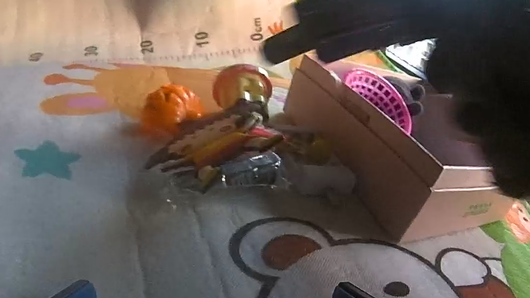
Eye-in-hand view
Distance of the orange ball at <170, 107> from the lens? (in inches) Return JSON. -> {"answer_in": 10.9}
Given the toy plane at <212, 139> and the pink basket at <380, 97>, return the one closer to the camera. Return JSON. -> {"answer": "toy plane"}
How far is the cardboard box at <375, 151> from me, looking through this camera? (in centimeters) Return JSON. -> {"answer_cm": 26.1}
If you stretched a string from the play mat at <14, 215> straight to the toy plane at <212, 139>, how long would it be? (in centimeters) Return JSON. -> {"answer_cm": 12.8}
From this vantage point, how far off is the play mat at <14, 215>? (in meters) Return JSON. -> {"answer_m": 0.188}
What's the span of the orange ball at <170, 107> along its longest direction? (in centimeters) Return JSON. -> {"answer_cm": 5.2}
